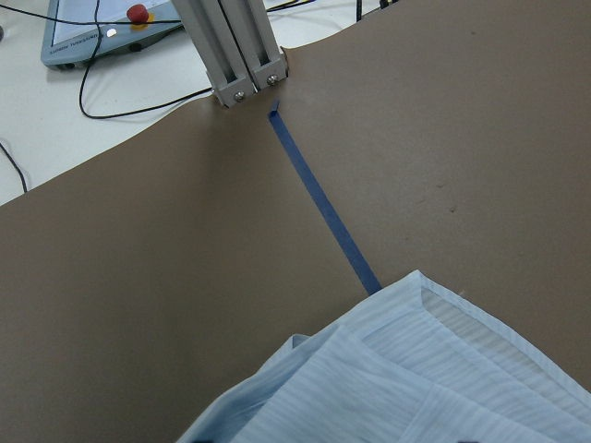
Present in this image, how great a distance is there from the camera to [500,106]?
324 mm

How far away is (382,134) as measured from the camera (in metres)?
0.337

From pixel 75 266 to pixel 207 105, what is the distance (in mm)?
180

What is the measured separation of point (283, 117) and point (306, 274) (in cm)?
14.7

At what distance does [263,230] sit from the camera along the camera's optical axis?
1.054 ft

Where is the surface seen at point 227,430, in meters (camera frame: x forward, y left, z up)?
(0.258, 0.042, -0.127)

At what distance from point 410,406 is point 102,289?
0.783ft

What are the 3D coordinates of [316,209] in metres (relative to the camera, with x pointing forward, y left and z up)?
(0.319, -0.015, 0.008)

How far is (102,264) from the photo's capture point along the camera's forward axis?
34.2cm

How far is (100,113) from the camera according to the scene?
596 mm

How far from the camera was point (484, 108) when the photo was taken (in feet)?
1.072

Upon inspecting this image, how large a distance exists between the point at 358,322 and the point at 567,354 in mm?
117

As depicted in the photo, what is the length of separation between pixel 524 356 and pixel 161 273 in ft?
0.817

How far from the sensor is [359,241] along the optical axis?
0.981ft

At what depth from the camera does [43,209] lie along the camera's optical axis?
1.264 feet

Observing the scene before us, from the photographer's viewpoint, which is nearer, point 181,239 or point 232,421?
point 232,421

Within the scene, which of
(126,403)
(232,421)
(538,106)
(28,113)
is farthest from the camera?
(28,113)

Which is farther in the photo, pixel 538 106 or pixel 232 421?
pixel 538 106

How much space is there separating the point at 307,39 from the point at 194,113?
0.251 m

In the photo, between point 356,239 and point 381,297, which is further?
point 356,239

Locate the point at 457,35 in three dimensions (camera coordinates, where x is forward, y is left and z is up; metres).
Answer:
(0.368, -0.139, 0.160)

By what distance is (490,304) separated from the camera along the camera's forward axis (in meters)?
0.259

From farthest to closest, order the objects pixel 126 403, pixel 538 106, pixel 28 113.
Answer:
pixel 28 113 > pixel 538 106 > pixel 126 403
